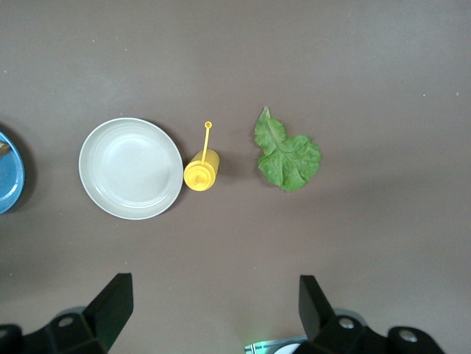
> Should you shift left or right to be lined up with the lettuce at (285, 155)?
right
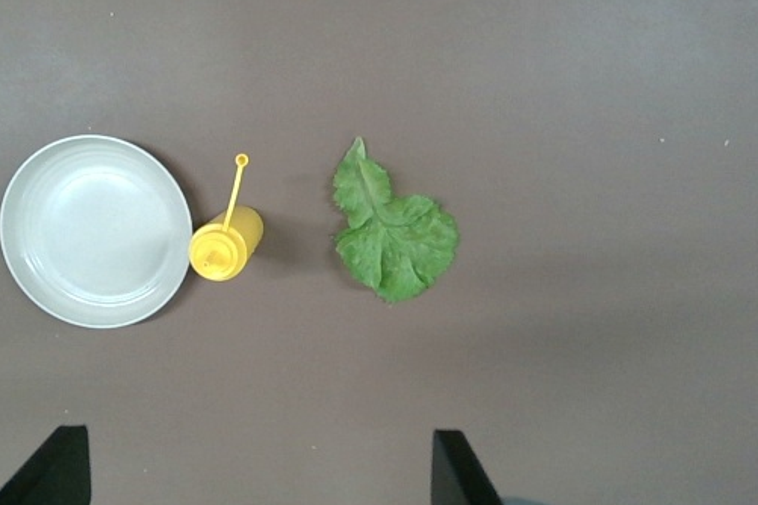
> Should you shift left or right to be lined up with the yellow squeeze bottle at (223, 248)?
left
